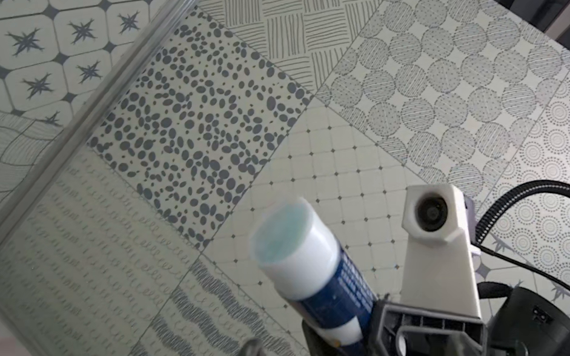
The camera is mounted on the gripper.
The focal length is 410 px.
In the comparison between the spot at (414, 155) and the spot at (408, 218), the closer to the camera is the spot at (408, 218).
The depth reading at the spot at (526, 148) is six hundred sixty-two millimetres.
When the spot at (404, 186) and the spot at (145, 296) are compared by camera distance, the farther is the spot at (145, 296).
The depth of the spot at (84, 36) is seven hundred fifty-seven millimetres.
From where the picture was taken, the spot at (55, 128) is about eight hundred forty-four millimetres away.
